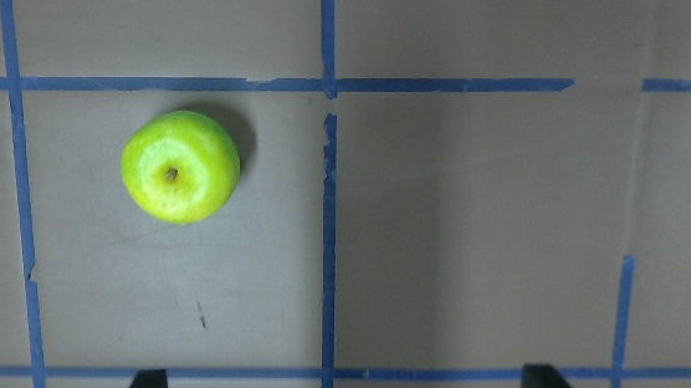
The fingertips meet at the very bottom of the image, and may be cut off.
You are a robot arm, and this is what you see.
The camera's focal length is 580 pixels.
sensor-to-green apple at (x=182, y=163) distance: 388 mm
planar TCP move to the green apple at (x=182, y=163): 91 mm to the left, 38 mm up
